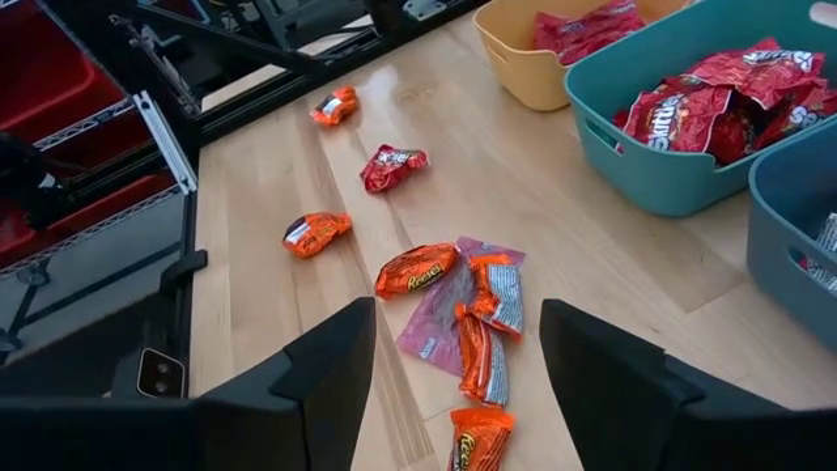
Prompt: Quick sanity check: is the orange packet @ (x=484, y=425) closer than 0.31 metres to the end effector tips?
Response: Yes.

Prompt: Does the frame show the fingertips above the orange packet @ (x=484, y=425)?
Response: Yes.

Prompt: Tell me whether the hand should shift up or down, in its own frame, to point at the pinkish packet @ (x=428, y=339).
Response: Down.

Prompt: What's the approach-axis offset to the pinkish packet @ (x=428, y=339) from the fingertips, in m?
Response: Approx. 0.178 metres.

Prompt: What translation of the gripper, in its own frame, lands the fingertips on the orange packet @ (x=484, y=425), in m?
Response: 0.028 metres right, 0.141 metres down and 0.105 metres forward.

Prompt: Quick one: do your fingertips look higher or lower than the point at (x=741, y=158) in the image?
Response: Lower.

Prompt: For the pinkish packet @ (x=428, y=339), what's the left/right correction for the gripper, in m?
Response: 0.005 metres left.

